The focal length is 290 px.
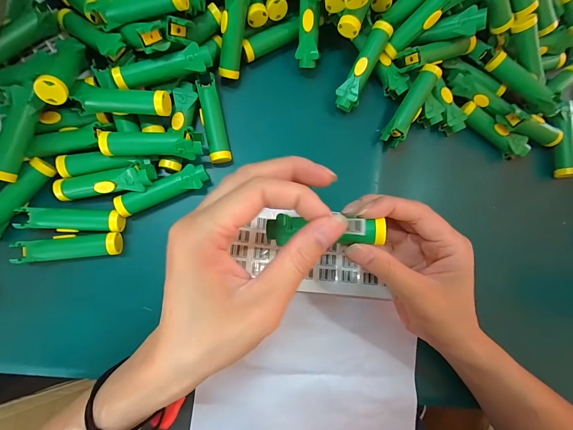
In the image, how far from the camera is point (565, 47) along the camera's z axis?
1.005ft

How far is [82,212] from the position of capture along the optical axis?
25.7 cm

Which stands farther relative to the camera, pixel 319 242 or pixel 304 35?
pixel 304 35

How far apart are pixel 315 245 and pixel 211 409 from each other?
0.212 metres

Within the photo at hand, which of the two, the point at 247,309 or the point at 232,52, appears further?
the point at 232,52

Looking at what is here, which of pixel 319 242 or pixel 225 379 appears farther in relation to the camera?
pixel 225 379

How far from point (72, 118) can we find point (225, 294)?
0.736 feet

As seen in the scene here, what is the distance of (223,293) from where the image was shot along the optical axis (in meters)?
0.140

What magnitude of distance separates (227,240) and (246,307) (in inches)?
1.33

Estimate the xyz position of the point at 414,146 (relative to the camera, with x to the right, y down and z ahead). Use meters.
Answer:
(0.147, -0.078, 0.330)

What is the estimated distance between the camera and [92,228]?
10.10 inches

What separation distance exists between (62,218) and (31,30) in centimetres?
16.2

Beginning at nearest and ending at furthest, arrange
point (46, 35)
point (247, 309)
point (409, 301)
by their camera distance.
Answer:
point (247, 309)
point (409, 301)
point (46, 35)

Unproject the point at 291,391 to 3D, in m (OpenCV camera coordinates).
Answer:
(0.004, 0.167, 0.272)

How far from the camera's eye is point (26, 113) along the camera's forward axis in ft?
0.747

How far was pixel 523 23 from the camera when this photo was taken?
0.274 m

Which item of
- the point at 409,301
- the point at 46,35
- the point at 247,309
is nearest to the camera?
the point at 247,309

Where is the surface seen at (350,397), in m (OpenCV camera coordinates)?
(0.061, 0.175, 0.275)

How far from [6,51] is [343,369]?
0.404 m

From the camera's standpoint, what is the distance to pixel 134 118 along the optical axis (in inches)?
10.17

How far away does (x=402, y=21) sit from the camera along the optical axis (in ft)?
0.882

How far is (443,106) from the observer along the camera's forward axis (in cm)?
29.3

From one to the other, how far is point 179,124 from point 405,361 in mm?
312
